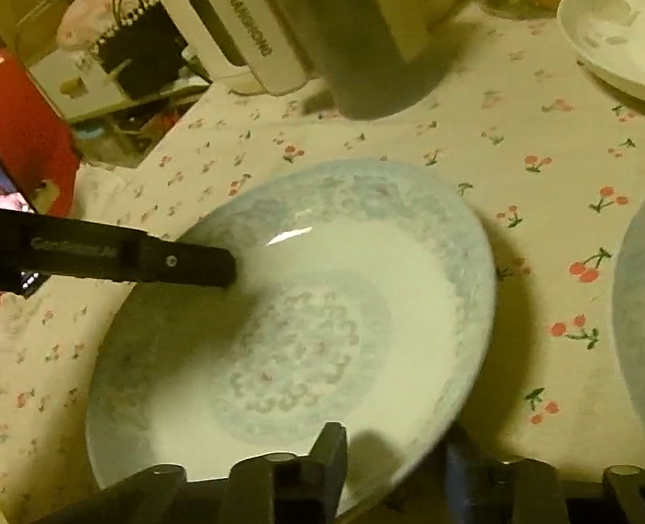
> From where the camera sits, does the spot at pixel <60, 30> lie nearer than the spot at pixel <30, 78>?
(A) Yes (B) No
B
> Could you estimate how far the spot at pixel <147, 300> is from the camera?
(A) 24 centimeters (B) 12 centimeters
A
> the spot at pixel <28, 349> or the spot at pixel <210, 290> nearer to camera
(A) the spot at pixel <28, 349> (B) the spot at pixel <210, 290>
B
